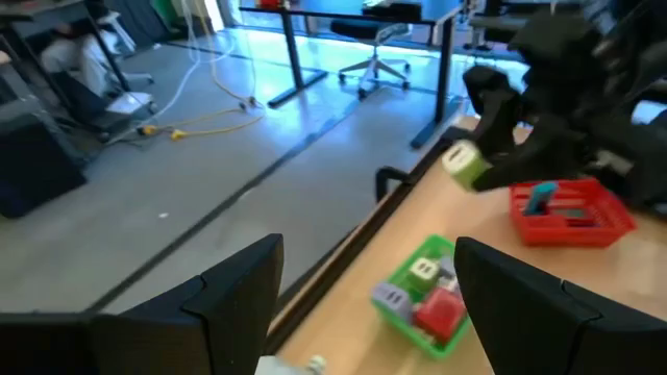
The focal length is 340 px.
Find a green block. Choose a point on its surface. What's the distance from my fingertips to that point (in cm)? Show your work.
Where the fingertips would meet: at (367, 249), depth ~ 11.0 cm
Green block: at (462, 165), depth ~ 29.3 cm
Ahead = object depth - fingertip depth = 29.3 - 11.0 = 18.3 cm
Right of the fingertips ~ 9.9 cm
Down from the fingertips ~ -4.1 cm
Distance = sqrt(ahead**2 + right**2 + down**2) = sqrt(18.3**2 + 9.9**2 + (-4.1)**2) = 21.2 cm
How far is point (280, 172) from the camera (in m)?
2.15
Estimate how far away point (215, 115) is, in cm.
281.7
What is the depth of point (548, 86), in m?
0.28
